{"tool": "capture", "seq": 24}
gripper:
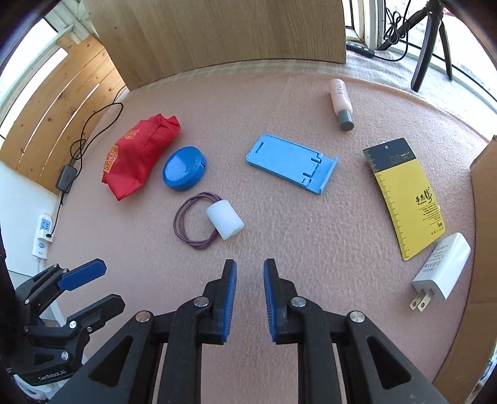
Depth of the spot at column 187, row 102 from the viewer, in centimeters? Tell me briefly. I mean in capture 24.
Approximately 25.1cm.
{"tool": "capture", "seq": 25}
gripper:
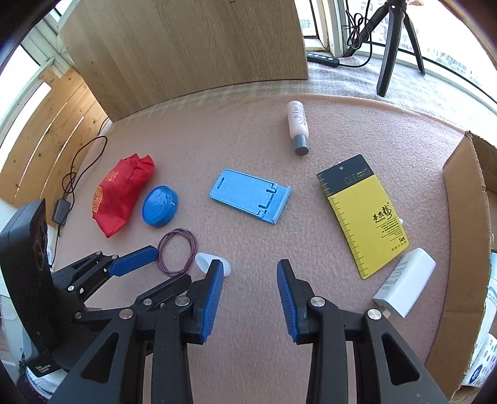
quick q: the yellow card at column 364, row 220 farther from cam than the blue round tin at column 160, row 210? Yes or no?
No
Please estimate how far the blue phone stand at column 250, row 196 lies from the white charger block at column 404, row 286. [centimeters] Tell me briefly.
Roughly 15.1cm in a straight line.
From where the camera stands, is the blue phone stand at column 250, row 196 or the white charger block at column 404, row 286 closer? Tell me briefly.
That's the white charger block.
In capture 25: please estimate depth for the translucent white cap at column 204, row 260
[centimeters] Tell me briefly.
About 16.9cm from the camera.
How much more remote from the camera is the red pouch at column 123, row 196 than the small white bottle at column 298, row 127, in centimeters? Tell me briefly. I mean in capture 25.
2.9cm.
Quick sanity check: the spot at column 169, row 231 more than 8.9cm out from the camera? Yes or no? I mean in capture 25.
Yes
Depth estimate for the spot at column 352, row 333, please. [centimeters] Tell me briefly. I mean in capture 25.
It's 6.2cm away.
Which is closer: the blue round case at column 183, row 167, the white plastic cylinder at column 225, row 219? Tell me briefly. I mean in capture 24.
Pretty sure it's the white plastic cylinder.
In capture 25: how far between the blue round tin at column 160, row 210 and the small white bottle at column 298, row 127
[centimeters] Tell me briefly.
That's roughly 17.4cm.
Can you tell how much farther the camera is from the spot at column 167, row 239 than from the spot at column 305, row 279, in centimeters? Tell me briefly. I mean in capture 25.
The spot at column 167, row 239 is farther by 5.4cm.
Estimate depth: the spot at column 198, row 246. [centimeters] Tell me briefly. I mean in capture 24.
It's 16.3cm away.
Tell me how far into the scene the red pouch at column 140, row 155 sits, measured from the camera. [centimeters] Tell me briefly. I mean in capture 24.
18.6cm.
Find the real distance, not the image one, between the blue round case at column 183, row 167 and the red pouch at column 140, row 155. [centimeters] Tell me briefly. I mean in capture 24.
Around 6.2cm, point to point.
